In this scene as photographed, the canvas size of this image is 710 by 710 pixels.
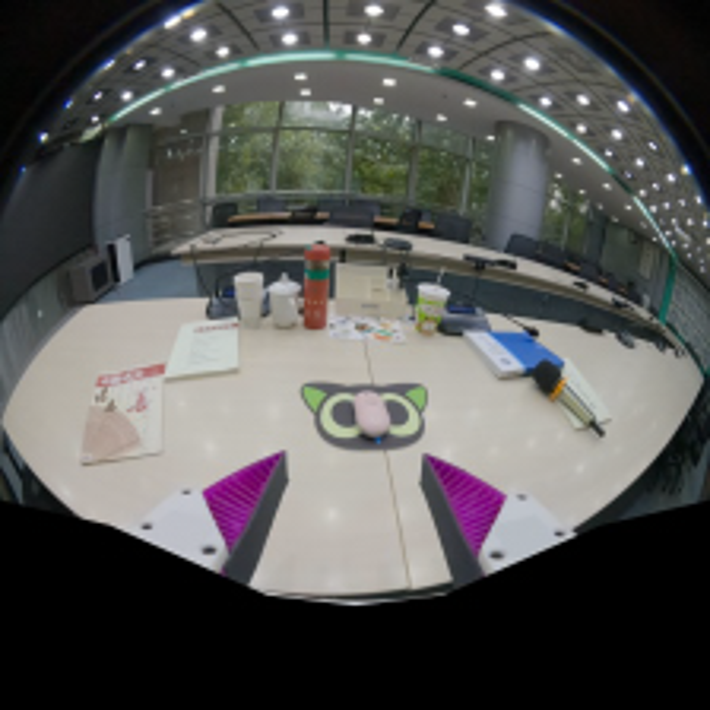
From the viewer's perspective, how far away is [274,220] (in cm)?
322.2

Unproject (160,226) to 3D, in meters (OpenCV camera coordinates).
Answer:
(-3.873, -2.526, 3.999)

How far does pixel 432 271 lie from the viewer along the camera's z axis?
198.1 cm

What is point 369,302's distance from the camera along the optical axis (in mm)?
821

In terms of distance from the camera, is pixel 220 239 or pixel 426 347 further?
pixel 220 239

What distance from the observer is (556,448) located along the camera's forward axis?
43.4cm

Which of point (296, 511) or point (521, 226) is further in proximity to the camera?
point (521, 226)

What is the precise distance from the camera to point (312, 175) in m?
4.413

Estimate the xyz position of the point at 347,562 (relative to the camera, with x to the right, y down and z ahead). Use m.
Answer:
(-0.010, 0.255, 0.268)

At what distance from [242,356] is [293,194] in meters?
5.053

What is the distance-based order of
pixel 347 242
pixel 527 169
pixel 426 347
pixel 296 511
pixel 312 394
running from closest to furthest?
pixel 296 511, pixel 312 394, pixel 426 347, pixel 347 242, pixel 527 169

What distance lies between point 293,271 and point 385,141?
4.289 m

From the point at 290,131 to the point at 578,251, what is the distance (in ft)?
27.363

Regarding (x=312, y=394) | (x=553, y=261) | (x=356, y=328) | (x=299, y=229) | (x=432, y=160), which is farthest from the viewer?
(x=432, y=160)

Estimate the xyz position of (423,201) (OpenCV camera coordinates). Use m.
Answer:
(1.408, -3.179, 5.031)

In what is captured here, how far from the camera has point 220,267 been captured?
6.151 ft

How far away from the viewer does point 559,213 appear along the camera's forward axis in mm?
5110

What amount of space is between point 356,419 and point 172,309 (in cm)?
74.8

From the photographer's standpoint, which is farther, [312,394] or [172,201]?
[172,201]

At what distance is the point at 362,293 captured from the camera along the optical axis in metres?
0.841

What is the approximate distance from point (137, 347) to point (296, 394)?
498 millimetres

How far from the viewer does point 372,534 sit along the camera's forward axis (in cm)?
30.5

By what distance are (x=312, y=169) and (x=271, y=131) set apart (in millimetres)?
1201
